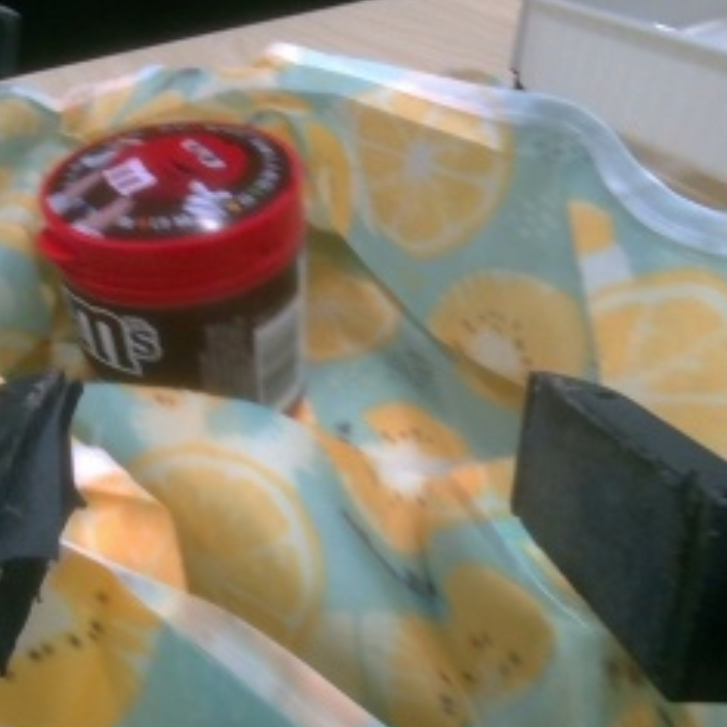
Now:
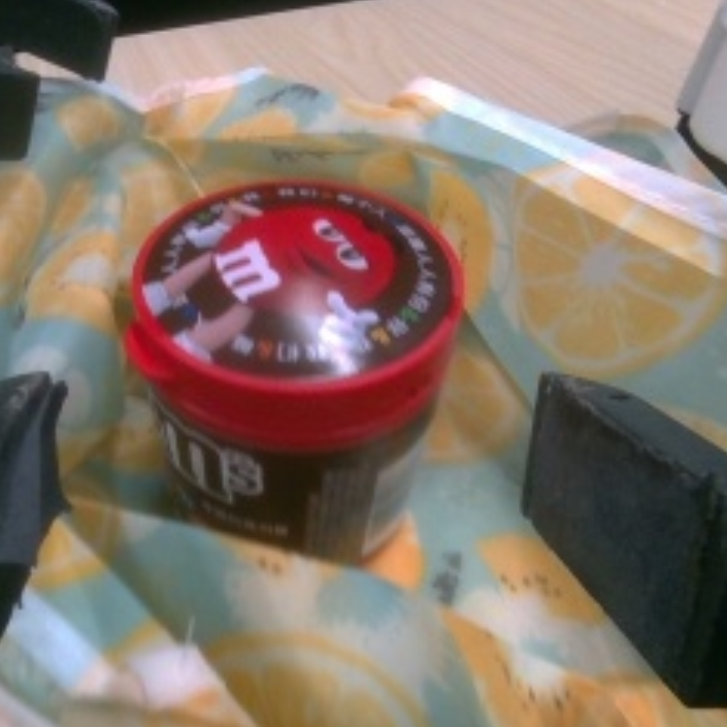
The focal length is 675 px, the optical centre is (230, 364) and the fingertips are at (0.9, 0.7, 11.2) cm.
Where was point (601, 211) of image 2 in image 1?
[409, 115]
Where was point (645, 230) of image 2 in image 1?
[441, 123]
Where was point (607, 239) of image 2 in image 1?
[417, 136]
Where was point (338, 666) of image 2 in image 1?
[223, 463]
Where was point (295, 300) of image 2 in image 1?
[166, 190]
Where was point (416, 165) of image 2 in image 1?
[285, 120]
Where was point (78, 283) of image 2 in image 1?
[2, 221]
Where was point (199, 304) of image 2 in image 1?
[92, 202]
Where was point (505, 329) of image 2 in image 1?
[367, 237]
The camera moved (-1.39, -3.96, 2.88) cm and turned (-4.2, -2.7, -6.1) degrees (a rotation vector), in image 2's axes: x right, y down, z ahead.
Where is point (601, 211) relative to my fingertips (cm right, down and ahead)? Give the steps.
In image 1: (409, 115)
Lens distortion: small
Corrected for the turn = (409, 115) rotated by (4.2, 2.7, 6.1) degrees = (479, 76)
Parallax in y = 76 − 211 = -135 px
Pixels from centre = 76 − 364 = -288 px
Depth = (focal length × move down − pixels from centre × move ahead) ÷ parallax = (675 × (-3.96) − (-288) × 2.88) ÷ (-135) = (-2673 − (-829.44)) ÷ (-135) = -1843.56 ÷ (-135) = 13.7 cm
Right of the camera = (x − centre x) × depth ÷ focal length = (601 − 230) × 13.7 ÷ 675 = 7.5 cm
Down from the camera = (y − centre y) × depth ÷ focal length = (211 − 364) × 13.7 ÷ 675 = -3.1 cm
From the fingertips = (right, down, depth) − fingertips = (7.5, -3.1, 13.7) − (0.9, 0.7, 11.2) = (6.6, -3.8, 2.5) cm
Between the fingers? no
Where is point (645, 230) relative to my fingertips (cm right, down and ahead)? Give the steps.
In image 1: (441, 123)
Lens distortion: small
Corrected for the turn = (441, 123) rotated by (4.2, 2.7, 6.1) degrees = (512, 88)
Parallax in y = 88 − 230 = -142 px
Pixels from centre = 88 − 364 = -276 px
Depth = (focal length × move down − pixels from centre × move ahead) ÷ parallax = (675 × (-3.96) − (-276) × 2.88) ÷ (-142) = (-2673 − (-794.88)) ÷ (-142) = -1878.12 ÷ (-142) = 13.2 cm
Right of the camera = (x − centre x) × depth ÷ focal length = (645 − 230) × 13.2 ÷ 675 = 8.1 cm
Down from the camera = (y − centre y) × depth ÷ focal length = (230 − 364) × 13.2 ÷ 675 = -2.6 cm
From the fingertips = (right, down, depth) − fingertips = (8.1, -2.6, 13.2) − (0.9, 0.7, 11.2) = (7.2, -3.3, 2.0) cm
Between the fingers? no
